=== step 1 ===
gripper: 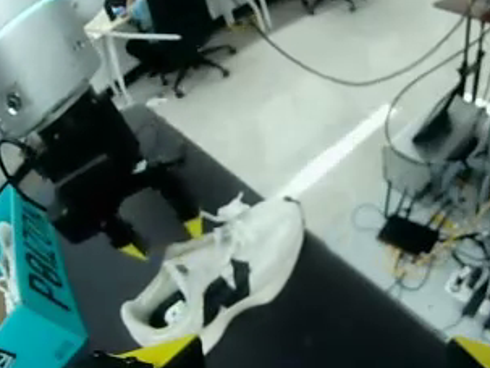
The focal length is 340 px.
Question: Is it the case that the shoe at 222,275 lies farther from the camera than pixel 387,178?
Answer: no

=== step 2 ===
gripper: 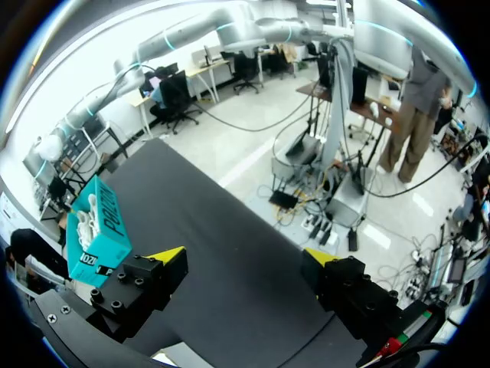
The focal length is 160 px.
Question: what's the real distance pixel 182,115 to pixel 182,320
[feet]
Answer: approx. 9.2 ft

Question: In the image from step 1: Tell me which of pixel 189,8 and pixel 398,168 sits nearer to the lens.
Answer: pixel 398,168

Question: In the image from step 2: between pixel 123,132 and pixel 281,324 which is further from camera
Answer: pixel 123,132

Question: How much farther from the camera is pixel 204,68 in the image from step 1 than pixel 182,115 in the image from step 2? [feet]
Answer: 1.3 ft

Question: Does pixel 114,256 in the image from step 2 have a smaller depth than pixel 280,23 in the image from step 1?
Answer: yes

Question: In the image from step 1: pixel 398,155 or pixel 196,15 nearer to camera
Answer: pixel 398,155

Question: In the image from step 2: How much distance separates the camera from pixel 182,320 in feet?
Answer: approx. 1.0 ft

